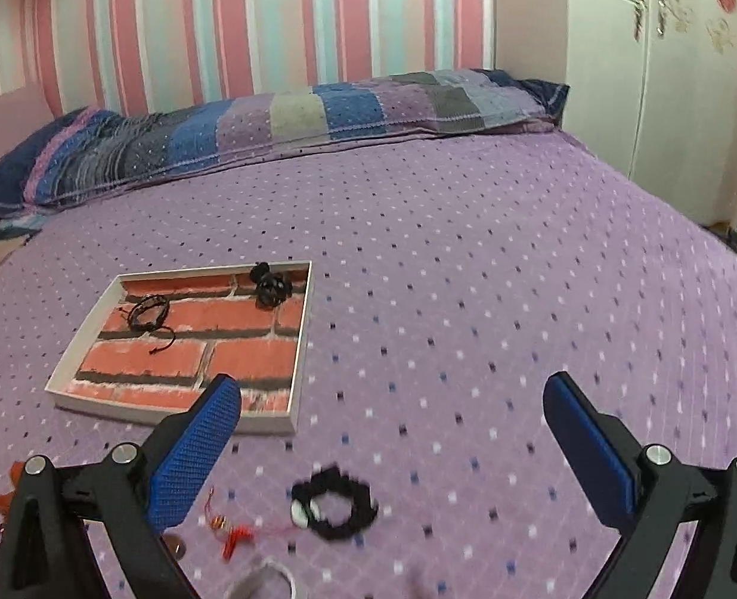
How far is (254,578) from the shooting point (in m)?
0.203

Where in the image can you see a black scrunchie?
(337,503)

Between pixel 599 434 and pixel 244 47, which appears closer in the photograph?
pixel 599 434

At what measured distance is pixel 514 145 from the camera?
95.2 cm

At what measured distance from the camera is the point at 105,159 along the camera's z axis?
913 mm

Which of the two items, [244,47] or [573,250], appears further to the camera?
[244,47]

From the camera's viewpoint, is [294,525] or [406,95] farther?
[406,95]

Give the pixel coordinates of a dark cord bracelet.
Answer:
(149, 312)

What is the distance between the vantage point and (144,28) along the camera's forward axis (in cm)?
107.9

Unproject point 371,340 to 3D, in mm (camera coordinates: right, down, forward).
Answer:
(3, 46, 415)

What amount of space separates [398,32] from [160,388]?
160.7cm

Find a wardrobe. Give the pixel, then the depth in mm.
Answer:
(657,44), 812 mm

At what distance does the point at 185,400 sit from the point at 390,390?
0.220m

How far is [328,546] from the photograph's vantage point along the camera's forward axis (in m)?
0.238

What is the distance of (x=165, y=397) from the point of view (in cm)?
35.6

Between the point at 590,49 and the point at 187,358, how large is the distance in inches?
55.50

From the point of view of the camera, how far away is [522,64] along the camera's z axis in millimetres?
1180

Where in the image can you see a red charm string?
(237, 539)

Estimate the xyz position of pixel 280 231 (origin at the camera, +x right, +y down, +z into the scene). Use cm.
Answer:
(-15.4, -11.7, 62.4)

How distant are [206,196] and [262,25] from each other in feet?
3.275

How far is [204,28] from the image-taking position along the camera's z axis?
1.154 m
